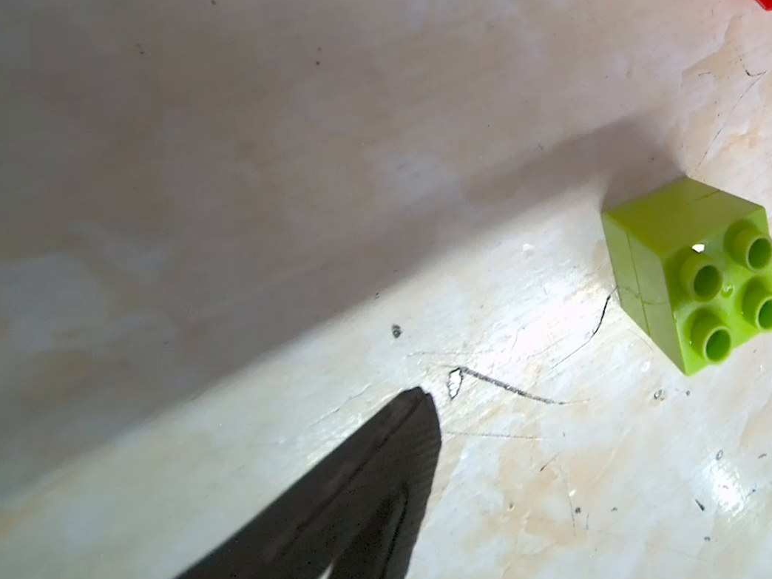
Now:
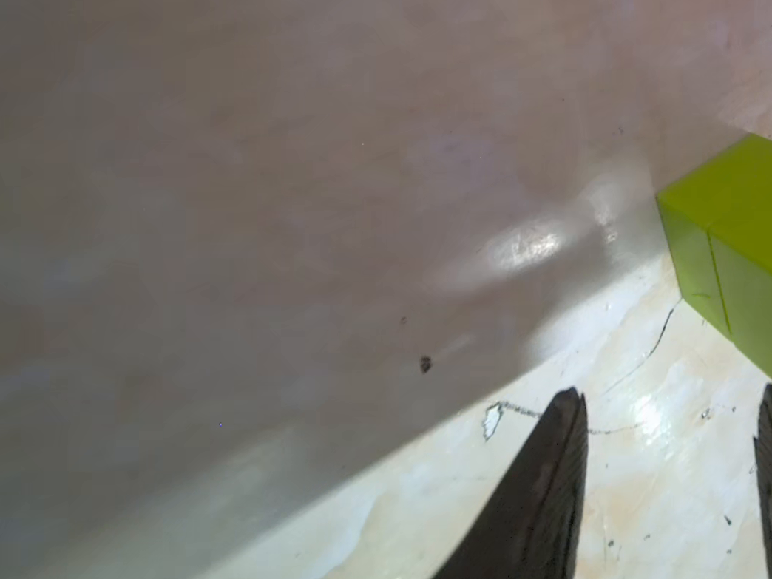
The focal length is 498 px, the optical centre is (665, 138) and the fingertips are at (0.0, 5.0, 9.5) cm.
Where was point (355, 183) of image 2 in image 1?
[334, 192]
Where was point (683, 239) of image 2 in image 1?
[614, 239]
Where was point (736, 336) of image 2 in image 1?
[648, 321]
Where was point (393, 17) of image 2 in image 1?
[355, 77]
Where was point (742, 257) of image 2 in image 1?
[644, 246]
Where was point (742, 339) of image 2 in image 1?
[651, 322]
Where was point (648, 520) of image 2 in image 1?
[613, 493]
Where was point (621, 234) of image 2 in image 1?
[551, 231]
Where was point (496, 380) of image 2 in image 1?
[455, 349]
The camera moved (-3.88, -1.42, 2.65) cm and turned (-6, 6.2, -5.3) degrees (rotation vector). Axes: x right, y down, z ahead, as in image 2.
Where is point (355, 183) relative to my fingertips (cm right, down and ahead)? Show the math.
Match in image 1: (334, 192)
Lens distortion: small
Corrected for the turn = (334, 192) rotated by (6, -6.2, 5.3) degrees = (250, 106)
Disparity in x = 250 - 355 = -105 px
Pixels from centre = 250 - 665 = -415 px
Depth = (focal length × move right - pixels from centre × move ahead) / disparity = (498 × (-3.88) - (-415) × 2.65) / (-105) = (-1932.24 - (-1099.75)) / (-105) = -832.49 / (-105) = 7.9 cm
Right of the camera = (x - centre x) × depth / focal length = (355 - 665) × 7.9 / 498 = -4.9 cm
Down from the camera = (y - centre y) × depth / focal length = (183 - 138) × 7.9 / 498 = 0.7 cm
From the fingertips = (right, down, depth) - fingertips = (-4.9, 0.7, 7.9) - (0.0, 5.0, 9.5) = (-4.9, -4.3, -1.6) cm
Between the fingers? no
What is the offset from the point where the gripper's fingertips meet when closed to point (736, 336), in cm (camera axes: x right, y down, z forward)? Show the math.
Match in image 1: (648, 321)
Lens distortion: small
Corrected for the turn = (648, 321) rotated by (6, -6.2, 5.3) degrees = (581, 261)
Disparity in x = 581 - 736 = -155 px
Pixels from centre = 581 - 665 = -84 px
Depth = (focal length × move right - pixels from centre × move ahead) / disparity = (498 × (-3.88) - (-84) × 2.65) / (-155) = (-1932.24 - (-222.6)) / (-155) = -1709.64 / (-155) = 11.0 cm
Right of the camera ≈ 1.6 cm
Down from the camera ≈ 4.1 cm
From the fingertips = (right, down, depth) - fingertips = (1.6, 4.1, 11.0) - (0.0, 5.0, 9.5) = (1.6, -0.9, 1.5) cm
Between the fingers? no
